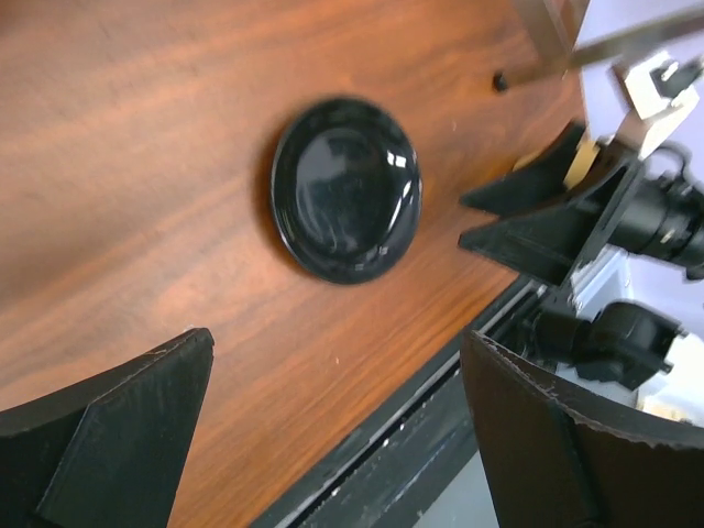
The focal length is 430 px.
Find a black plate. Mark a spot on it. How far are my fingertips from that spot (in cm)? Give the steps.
Where the fingertips would meet: at (335, 338), depth ~ 14.8 cm
Black plate: at (345, 175), depth ~ 35.3 cm
Ahead = object depth - fingertip depth = 35.3 - 14.8 = 20.5 cm
Right of the fingertips ~ -0.3 cm
Down from the fingertips ~ -10.0 cm
Total distance = sqrt(ahead**2 + right**2 + down**2) = sqrt(20.5**2 + (-0.3)**2 + (-10.0)**2) = 22.8 cm
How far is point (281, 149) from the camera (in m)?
0.300
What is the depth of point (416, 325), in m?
0.431
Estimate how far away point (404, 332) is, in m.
0.421
